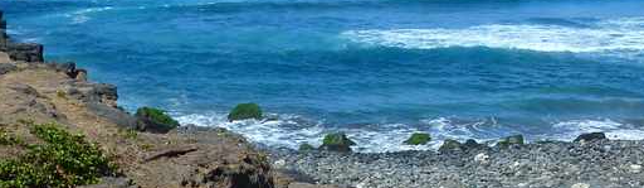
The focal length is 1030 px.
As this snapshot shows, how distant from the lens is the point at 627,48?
35957mm

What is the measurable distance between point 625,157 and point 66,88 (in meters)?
8.84

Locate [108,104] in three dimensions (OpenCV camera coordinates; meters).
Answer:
(-3.14, 0.15, 15.28)

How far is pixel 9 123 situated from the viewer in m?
9.83

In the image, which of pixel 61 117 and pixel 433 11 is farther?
pixel 433 11

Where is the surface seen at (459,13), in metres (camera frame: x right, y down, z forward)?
(7.00, -4.09, 52.24)

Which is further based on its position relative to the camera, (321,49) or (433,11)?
(433,11)

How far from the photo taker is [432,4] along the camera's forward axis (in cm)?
5726

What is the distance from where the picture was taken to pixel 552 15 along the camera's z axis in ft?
163

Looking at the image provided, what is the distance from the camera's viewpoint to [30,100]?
37.5ft

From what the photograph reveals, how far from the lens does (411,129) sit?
2363 cm

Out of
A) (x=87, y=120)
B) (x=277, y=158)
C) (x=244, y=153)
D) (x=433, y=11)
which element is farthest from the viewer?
(x=433, y=11)

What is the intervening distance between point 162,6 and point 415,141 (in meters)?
37.7

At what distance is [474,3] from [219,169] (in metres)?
50.3

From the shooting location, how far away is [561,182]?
15.3 meters

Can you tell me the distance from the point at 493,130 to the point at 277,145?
16.8 feet

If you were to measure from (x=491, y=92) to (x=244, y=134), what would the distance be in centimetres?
821

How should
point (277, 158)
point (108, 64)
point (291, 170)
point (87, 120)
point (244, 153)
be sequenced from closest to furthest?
point (244, 153) < point (87, 120) < point (291, 170) < point (277, 158) < point (108, 64)

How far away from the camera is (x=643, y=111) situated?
25.1 meters

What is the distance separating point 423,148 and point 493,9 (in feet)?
112

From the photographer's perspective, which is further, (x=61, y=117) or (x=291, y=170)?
(x=291, y=170)

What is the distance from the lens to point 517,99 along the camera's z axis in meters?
26.9

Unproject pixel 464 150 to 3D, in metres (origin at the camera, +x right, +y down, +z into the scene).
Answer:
(2.70, 1.07, 19.38)
